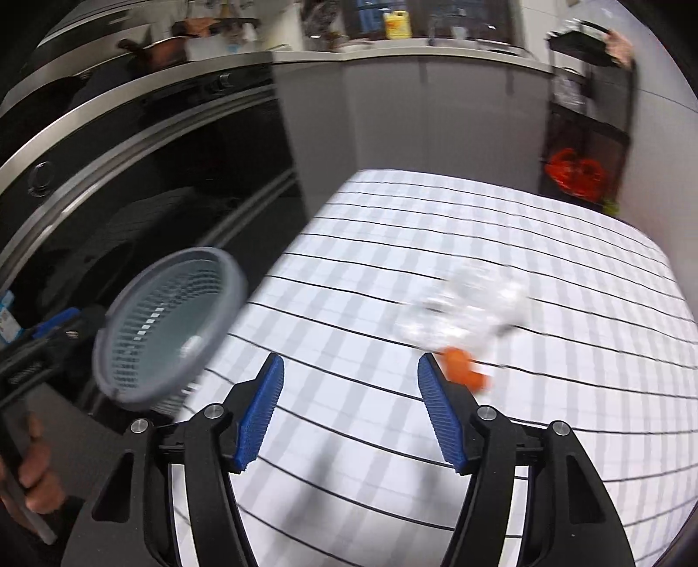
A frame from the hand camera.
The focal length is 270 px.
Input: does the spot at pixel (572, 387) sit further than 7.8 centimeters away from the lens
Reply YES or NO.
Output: YES
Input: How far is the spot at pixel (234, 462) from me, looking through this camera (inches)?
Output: Roughly 2.3 inches
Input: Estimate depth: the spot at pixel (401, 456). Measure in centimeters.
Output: Roughly 16.7 centimeters
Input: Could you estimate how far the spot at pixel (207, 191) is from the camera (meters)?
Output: Roughly 0.515 meters
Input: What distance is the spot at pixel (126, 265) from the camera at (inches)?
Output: Roughly 14.6 inches
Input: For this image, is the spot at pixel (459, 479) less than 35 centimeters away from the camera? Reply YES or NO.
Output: YES
